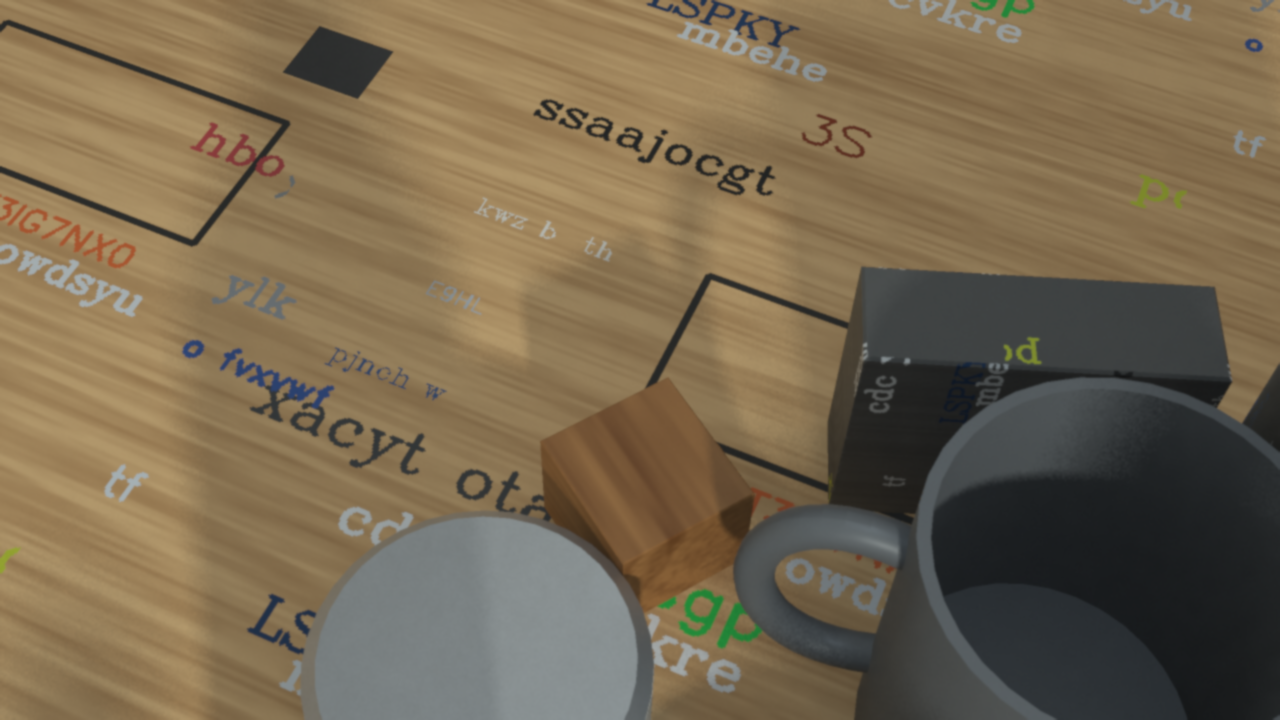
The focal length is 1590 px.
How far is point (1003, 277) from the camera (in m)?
0.398
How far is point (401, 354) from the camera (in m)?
0.473
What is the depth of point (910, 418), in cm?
40.4
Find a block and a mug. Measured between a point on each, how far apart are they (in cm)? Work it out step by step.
Block: pixel (648, 492), depth: about 40.7 cm
Mug: pixel (1059, 567), depth: about 41.9 cm
Difference in the image plane: about 11.0 cm
Depth difference = 41.9 - 40.7 = 1.2 cm
Total distance = sqrt(difference in the image plane^2 + depth difference^2) = sqrt(11.0^2 + 1.2^2) = 11.1 cm
